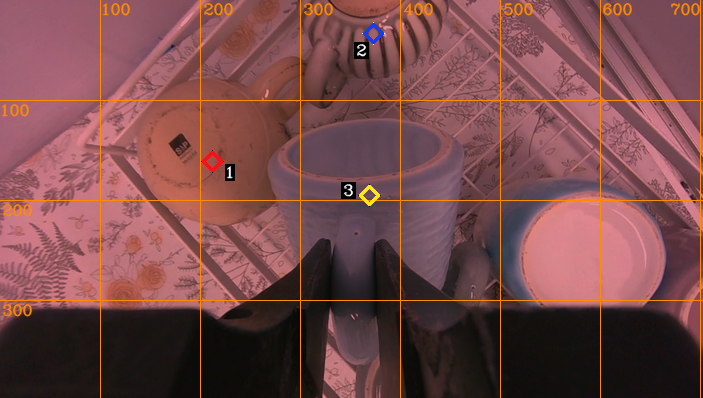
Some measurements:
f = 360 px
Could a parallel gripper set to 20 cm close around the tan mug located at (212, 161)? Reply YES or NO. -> YES
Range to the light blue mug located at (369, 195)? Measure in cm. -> ~14.4 cm
